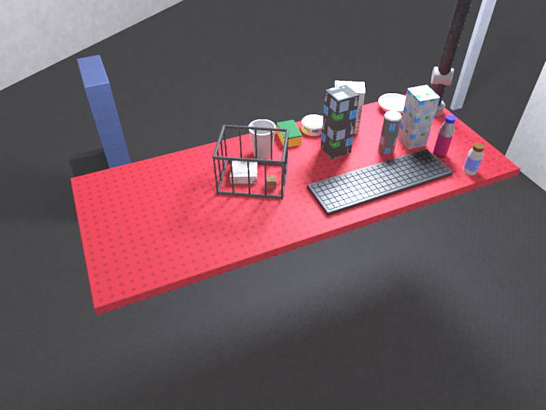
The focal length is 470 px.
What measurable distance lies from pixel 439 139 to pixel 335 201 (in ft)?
1.348

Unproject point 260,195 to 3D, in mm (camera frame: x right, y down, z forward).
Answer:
(-37, -29, 1371)

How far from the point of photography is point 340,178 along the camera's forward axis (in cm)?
141.5

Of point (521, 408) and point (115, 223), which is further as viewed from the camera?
point (521, 408)

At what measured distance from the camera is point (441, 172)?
1.432 meters

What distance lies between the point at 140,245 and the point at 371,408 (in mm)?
1159

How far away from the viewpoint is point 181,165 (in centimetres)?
148.3

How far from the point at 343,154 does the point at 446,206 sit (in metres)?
1.352

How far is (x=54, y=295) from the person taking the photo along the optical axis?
7.256ft

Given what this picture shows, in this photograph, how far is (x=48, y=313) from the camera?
2143mm

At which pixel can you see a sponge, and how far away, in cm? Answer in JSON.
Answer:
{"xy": [293, 133], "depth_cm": 153.8}

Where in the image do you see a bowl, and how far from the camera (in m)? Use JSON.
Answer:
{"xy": [392, 102], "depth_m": 1.730}

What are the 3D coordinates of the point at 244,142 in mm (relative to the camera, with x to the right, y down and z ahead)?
(-94, -208, 1570)

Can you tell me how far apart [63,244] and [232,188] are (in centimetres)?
146.7

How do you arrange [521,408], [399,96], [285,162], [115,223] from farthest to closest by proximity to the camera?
[521,408] > [399,96] > [285,162] > [115,223]

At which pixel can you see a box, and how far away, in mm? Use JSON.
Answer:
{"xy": [418, 116], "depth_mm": 1453}

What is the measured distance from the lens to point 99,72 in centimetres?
206.1

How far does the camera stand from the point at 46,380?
1.917 metres

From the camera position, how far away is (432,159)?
147.7 cm

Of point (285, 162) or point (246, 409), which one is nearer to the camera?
point (285, 162)

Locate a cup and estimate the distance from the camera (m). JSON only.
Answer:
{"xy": [262, 139], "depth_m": 1.440}
